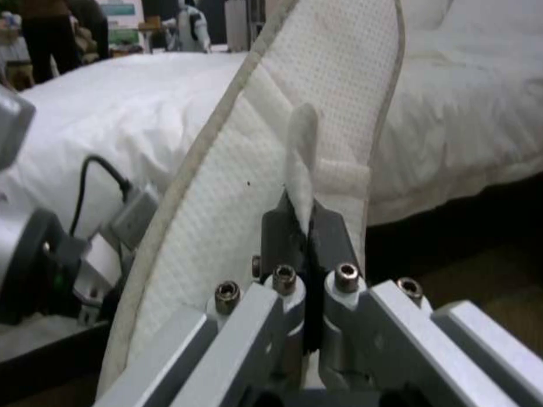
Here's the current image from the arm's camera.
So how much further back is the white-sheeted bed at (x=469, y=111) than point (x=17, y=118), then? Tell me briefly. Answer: Estimated 42.4 cm.
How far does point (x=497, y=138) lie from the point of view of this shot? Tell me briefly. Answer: The camera is 65.1 cm from point (x=497, y=138).
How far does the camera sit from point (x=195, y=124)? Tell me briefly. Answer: Looks like 45.2 cm.
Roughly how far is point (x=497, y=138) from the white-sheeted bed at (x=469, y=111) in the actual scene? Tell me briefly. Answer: That's roughly 9.5 cm.
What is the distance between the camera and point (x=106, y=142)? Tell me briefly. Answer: Depth: 41.4 cm.
